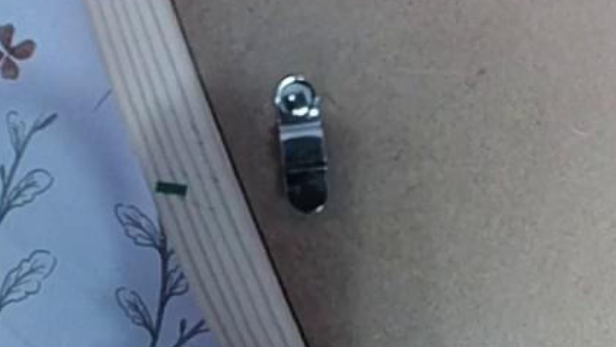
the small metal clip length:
1.0 in
